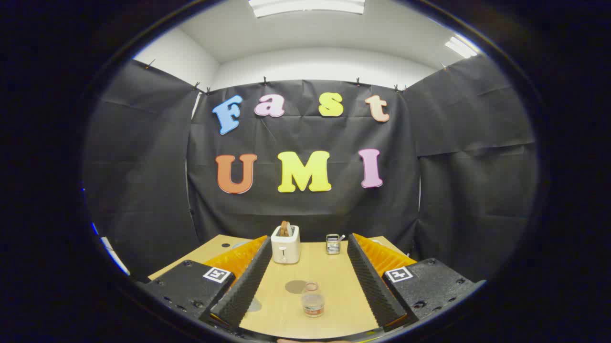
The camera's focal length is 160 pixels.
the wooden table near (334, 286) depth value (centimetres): 43.7
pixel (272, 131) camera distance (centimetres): 104.5
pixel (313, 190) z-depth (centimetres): 101.1
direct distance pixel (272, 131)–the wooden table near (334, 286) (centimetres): 109.3
